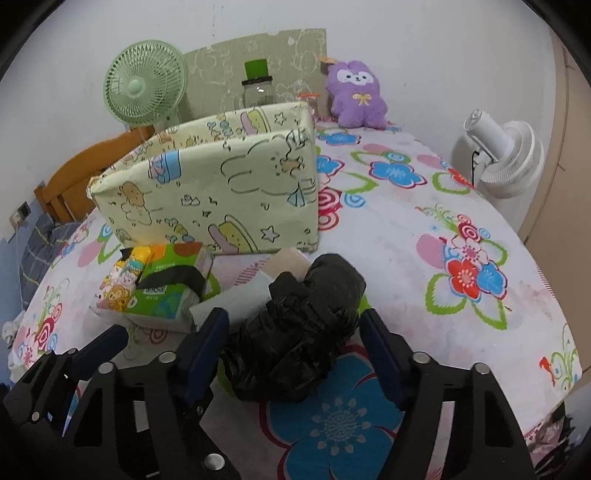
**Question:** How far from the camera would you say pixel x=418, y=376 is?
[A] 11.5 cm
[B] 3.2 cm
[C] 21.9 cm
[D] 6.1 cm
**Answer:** [D] 6.1 cm

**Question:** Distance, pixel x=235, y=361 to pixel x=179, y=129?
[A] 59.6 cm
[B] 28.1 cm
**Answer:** [B] 28.1 cm

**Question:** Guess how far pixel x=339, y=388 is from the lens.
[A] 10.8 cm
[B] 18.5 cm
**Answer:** [A] 10.8 cm

